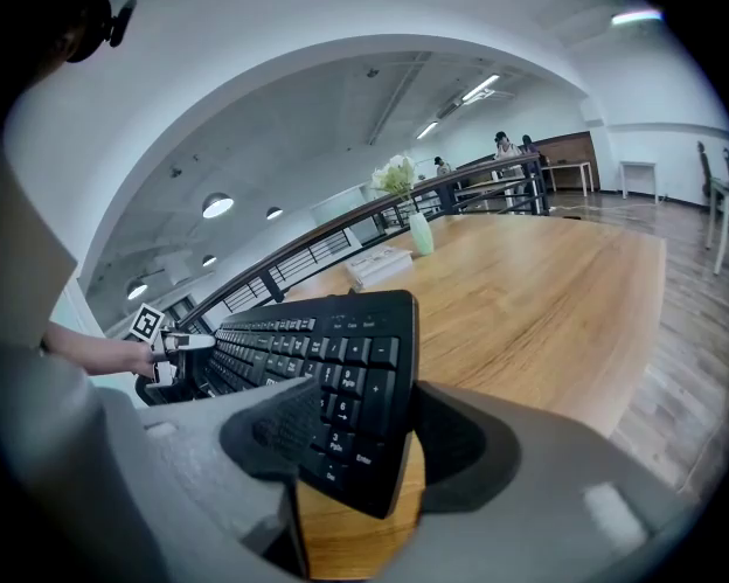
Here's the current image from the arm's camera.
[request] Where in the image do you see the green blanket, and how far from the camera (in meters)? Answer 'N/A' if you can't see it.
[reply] N/A
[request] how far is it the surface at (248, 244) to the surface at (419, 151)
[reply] 6.80m.
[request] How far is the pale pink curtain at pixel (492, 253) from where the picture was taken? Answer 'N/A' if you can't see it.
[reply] N/A
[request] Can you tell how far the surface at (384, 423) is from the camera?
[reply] 0.08m.
